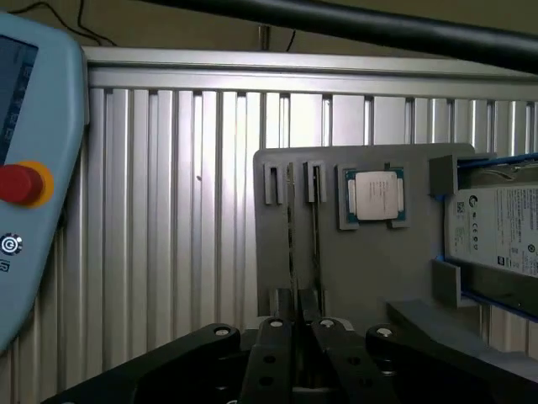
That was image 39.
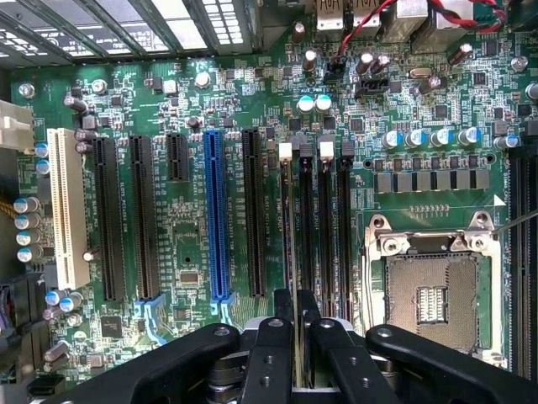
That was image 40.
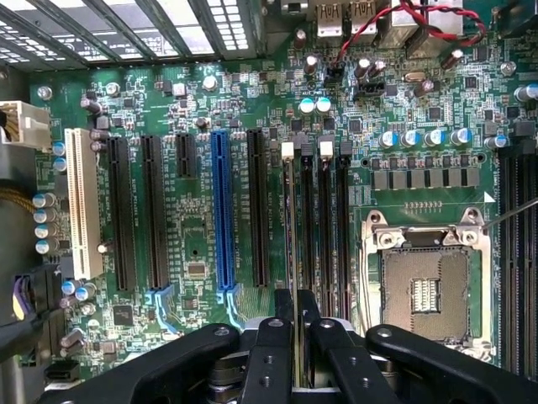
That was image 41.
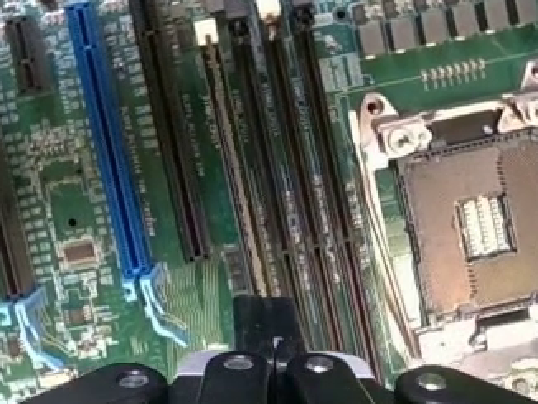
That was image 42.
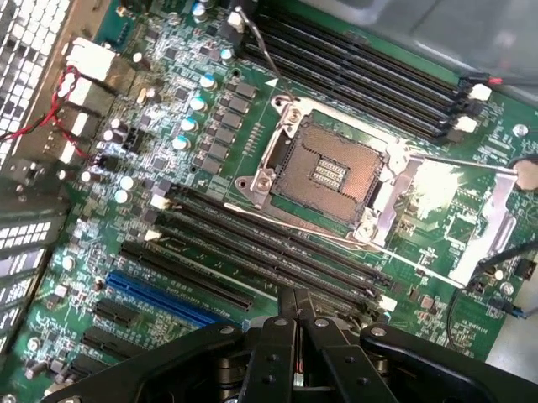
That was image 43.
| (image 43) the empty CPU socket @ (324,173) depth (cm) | 20.9 |
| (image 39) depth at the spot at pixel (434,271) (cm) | 30.1 |
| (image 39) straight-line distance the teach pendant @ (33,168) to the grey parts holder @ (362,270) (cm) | 28.8 |
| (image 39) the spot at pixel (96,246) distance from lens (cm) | 29.8 |
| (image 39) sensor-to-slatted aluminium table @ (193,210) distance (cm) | 30.3 |
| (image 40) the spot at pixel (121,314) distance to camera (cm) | 19.1 |
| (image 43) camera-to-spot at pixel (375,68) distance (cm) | 20.5 |
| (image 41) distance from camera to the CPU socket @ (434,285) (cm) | 19.3 |
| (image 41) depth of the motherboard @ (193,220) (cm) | 19.9 |
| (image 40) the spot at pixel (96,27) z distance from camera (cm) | 15.0 |
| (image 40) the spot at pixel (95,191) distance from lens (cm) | 18.1 |
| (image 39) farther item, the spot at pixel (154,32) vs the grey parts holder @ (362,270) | spot at pixel (154,32) |
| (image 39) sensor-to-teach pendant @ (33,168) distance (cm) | 25.7 |
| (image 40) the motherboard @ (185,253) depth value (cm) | 18.8 |
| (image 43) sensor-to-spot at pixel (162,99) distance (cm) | 21.0 |
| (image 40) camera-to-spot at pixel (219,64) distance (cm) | 18.2 |
